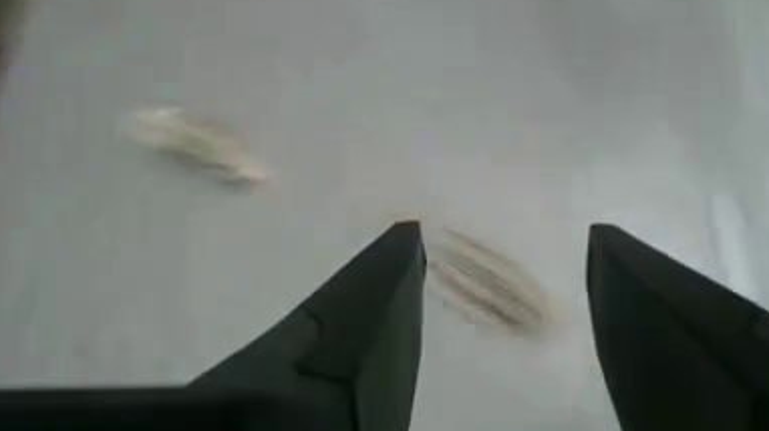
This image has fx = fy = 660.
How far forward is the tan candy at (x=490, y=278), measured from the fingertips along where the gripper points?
Roughly 16.4 centimetres.
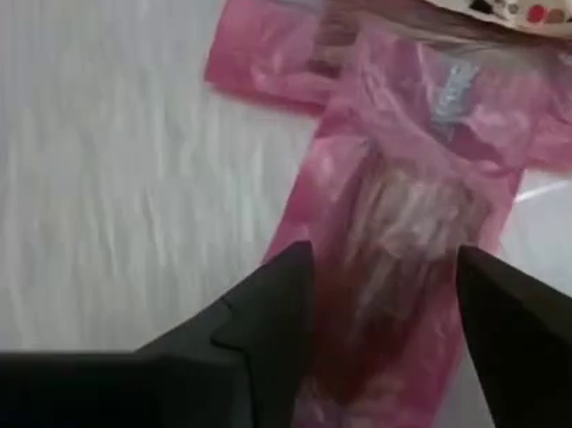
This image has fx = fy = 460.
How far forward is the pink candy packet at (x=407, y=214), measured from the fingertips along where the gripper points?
Roughly 0.9 centimetres.
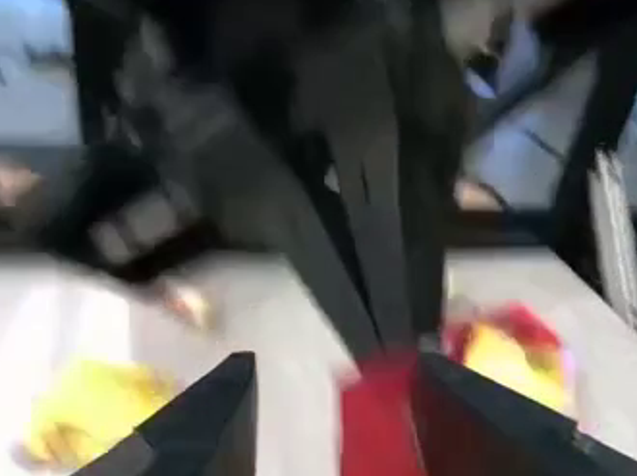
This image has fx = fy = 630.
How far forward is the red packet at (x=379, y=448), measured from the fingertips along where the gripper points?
Roughly 0.8 centimetres.
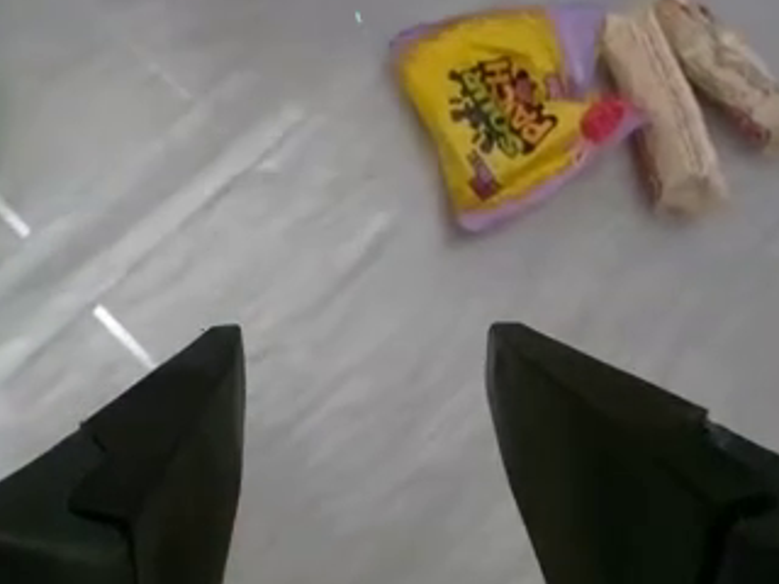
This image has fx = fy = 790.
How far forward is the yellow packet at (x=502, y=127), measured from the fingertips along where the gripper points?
Roughly 17.1 centimetres.
